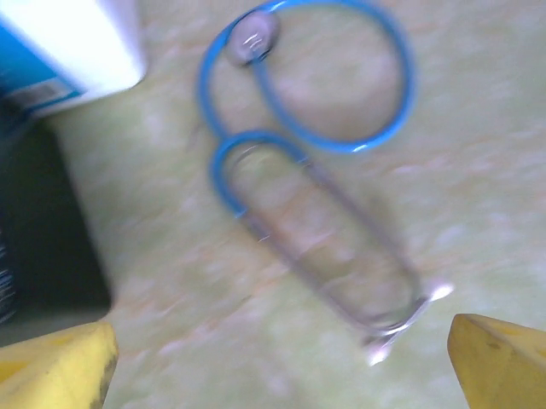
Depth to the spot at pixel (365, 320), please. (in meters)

0.214 m

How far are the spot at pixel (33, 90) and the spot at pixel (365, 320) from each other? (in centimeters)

29.5 cm

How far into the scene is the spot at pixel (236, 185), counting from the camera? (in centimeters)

24.9 cm

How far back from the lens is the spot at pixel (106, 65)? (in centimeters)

25.1 cm

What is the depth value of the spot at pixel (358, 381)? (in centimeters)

20.5 cm

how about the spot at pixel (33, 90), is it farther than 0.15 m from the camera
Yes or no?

yes

